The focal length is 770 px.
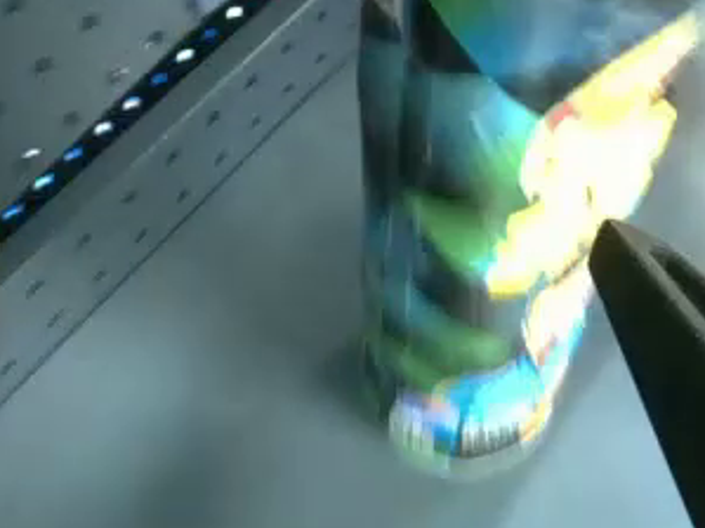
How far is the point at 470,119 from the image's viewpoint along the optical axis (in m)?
0.14

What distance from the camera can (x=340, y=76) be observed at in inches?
15.45

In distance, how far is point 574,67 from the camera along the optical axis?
131mm

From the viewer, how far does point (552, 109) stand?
13.9 centimetres

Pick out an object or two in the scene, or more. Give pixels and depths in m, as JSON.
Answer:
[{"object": "can", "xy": [503, 192], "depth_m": 0.156}]

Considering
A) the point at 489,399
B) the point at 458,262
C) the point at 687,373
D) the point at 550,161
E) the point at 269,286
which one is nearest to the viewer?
the point at 687,373

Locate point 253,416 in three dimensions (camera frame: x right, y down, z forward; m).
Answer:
(-0.037, 0.057, 0.284)

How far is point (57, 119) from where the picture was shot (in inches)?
10.63

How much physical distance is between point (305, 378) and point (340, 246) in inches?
2.50

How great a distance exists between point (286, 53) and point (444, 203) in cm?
22.0

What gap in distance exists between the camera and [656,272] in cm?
11.6

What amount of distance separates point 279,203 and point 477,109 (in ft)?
0.69

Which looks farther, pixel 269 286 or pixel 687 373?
pixel 269 286

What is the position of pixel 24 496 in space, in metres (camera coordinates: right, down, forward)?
(-0.118, 0.084, 0.265)

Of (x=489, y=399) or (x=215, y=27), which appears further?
(x=215, y=27)

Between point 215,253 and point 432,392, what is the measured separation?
0.449 feet

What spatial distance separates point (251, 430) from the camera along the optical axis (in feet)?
0.92

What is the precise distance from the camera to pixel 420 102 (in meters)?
0.15
